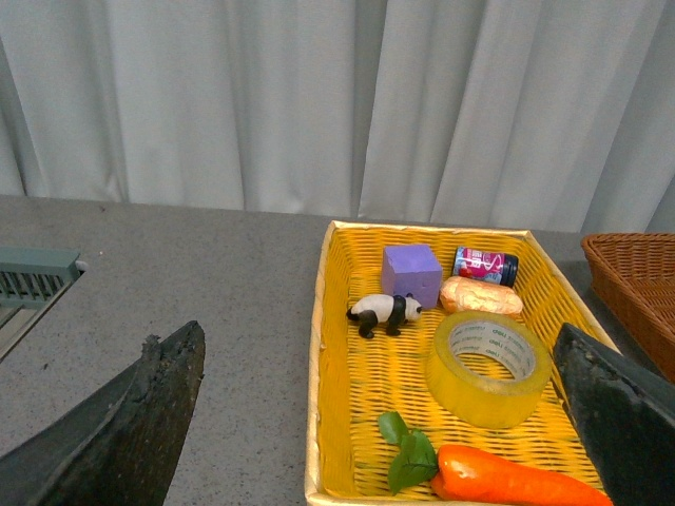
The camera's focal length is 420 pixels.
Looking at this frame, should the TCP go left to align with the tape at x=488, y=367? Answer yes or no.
no
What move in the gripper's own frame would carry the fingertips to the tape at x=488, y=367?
15.7 cm right, then 26.6 cm down, then 26.0 cm forward
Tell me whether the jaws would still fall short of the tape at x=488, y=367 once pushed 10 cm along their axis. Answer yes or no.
yes
